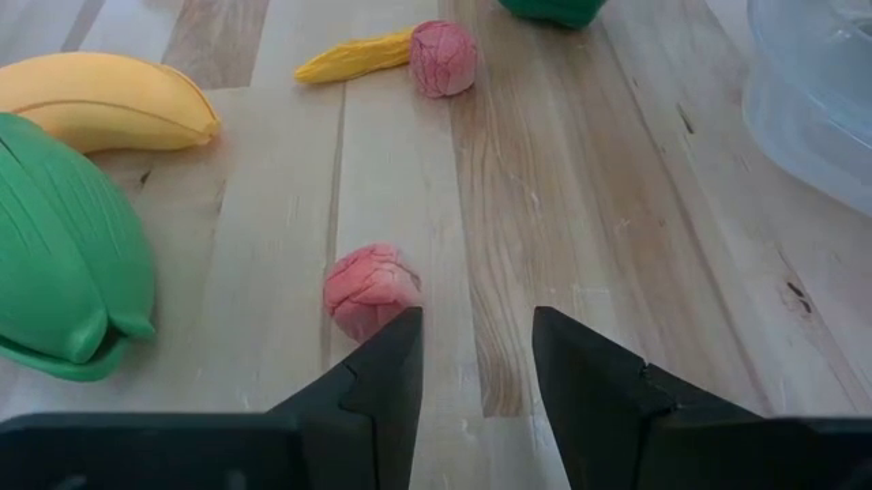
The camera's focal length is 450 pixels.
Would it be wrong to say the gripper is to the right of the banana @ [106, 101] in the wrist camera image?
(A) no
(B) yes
A
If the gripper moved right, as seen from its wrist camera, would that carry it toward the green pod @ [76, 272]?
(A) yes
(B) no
B
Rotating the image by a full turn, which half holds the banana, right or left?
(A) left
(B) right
A
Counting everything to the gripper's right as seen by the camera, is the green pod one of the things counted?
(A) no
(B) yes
A
